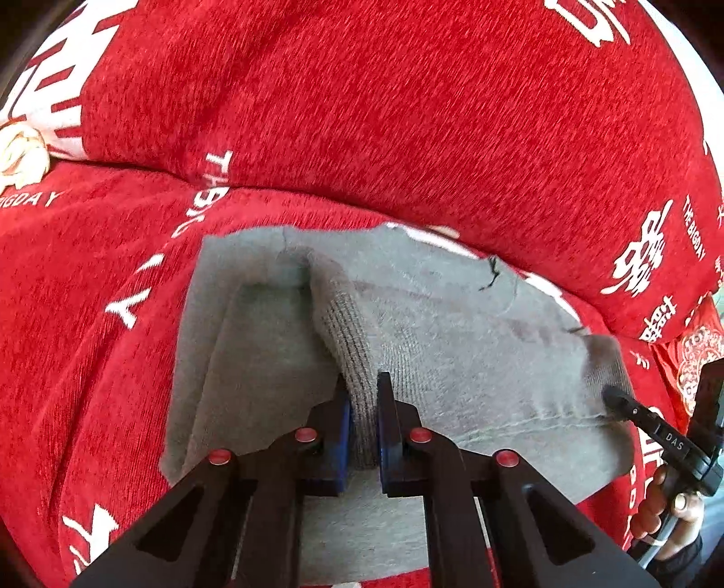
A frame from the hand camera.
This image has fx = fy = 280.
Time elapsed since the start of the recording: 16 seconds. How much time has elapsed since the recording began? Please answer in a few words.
16 seconds
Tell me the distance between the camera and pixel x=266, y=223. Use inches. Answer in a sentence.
It's roughly 8.6 inches from the lens.
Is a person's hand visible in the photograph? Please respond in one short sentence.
Yes, a hand is visible near the right edge.
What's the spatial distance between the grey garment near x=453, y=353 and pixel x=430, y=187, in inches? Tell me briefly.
~5.9 inches
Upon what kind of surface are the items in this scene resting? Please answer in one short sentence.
They are resting on a red fabric covering with white lettering.
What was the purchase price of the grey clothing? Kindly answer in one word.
Unknown
